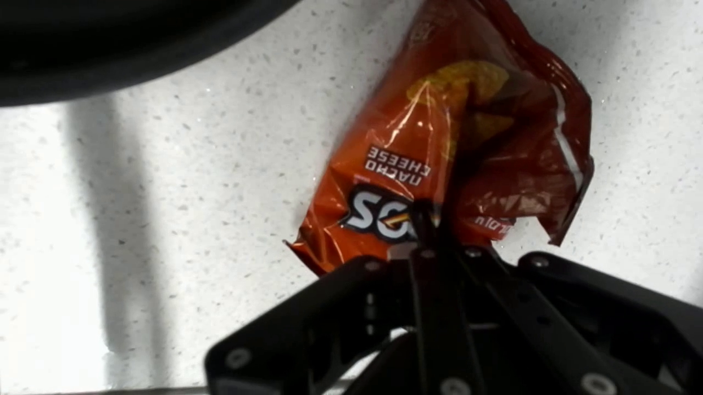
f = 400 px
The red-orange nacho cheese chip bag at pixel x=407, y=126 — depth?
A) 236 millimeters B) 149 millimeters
B
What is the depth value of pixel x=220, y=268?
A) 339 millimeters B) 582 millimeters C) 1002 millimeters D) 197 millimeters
D
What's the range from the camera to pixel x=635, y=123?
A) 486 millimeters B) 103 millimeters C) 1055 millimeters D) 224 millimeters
D
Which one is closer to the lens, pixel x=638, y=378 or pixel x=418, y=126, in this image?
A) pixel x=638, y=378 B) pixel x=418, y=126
A
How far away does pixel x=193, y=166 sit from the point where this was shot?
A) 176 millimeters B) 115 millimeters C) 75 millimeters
A
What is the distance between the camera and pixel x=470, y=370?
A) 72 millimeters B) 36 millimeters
A
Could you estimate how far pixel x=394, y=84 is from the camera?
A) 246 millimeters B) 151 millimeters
B
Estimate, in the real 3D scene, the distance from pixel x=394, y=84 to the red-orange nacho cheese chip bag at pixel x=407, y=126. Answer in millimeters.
17 millimeters
